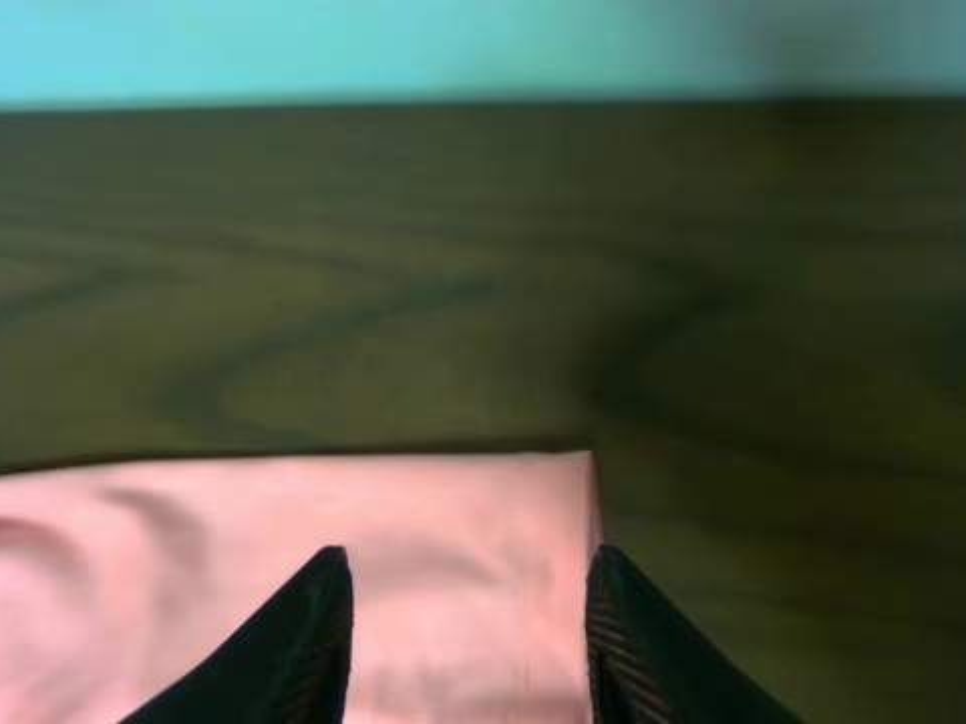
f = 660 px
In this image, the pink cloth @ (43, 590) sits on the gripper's left.
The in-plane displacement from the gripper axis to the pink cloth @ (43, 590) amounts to 0.13 meters to the left and 0.07 meters down.
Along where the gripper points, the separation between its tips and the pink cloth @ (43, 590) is 0.08 meters.
